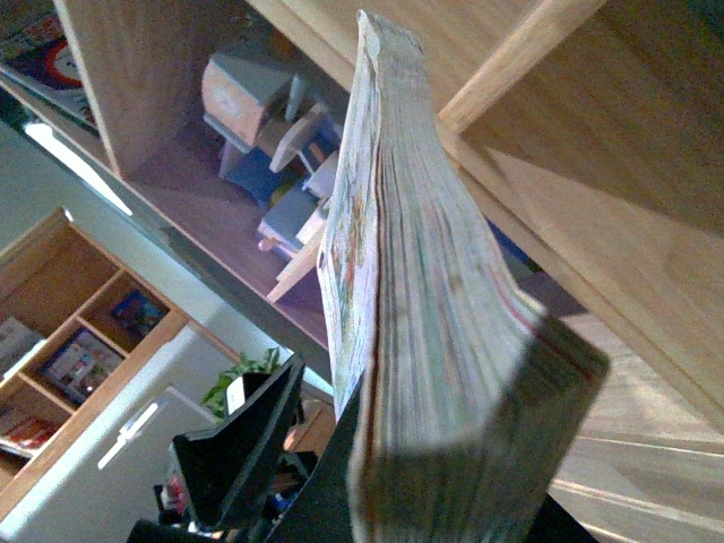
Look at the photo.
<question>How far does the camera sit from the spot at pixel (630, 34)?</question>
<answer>36.2 cm from the camera.</answer>
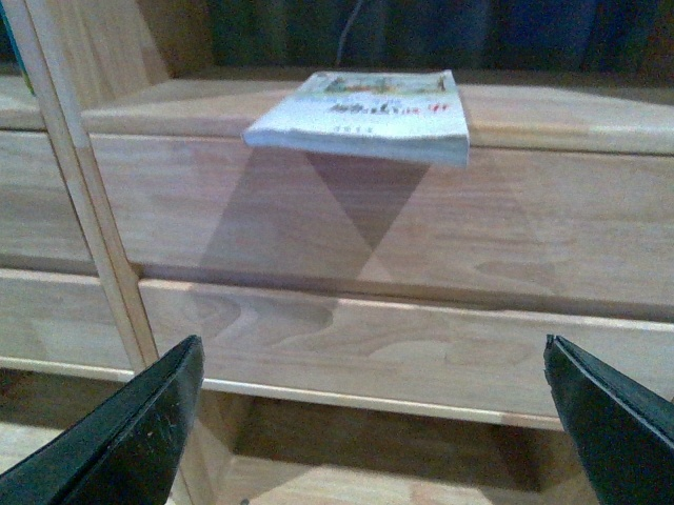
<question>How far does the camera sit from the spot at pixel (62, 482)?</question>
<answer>5.9 cm from the camera.</answer>
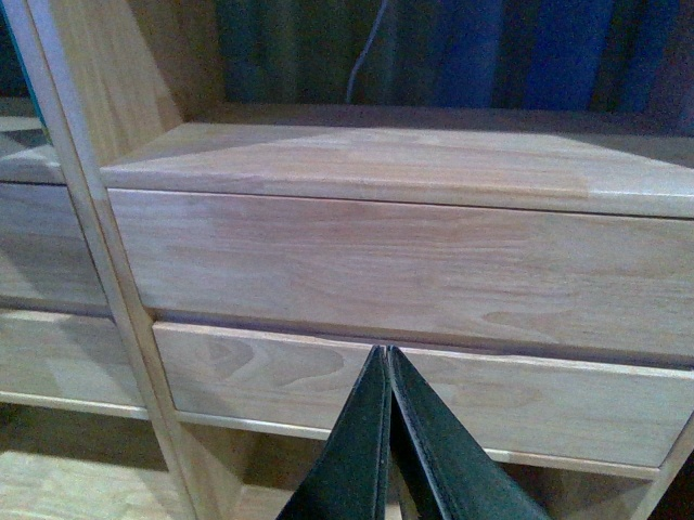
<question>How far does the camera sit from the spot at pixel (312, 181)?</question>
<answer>35.6 cm from the camera.</answer>
